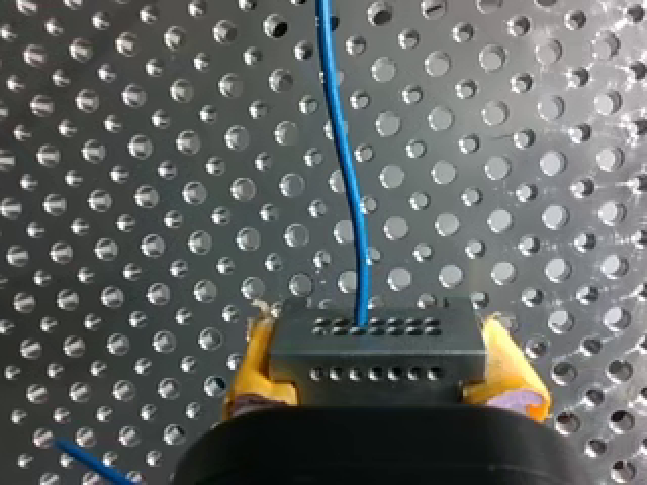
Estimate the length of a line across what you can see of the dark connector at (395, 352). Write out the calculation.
True size ≈ 4.1 cm
Opposite edges: (269, 357), (483, 349)
Size in the image = sqrt((483 - 269)^2 + (357 - 349)^2) = 214 px
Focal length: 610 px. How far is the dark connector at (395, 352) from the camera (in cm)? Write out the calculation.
Depth = focal length * true size / size in the image = 610 * 4.1 / 214 = 11.7 cm
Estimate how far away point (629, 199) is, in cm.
22.6
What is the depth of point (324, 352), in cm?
11.7
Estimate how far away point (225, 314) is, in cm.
25.1
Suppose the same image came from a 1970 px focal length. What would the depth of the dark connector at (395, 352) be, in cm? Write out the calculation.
Depth = focal length * true size / size in the image = 1970 * 4.1 / 214 = 37.7 cm
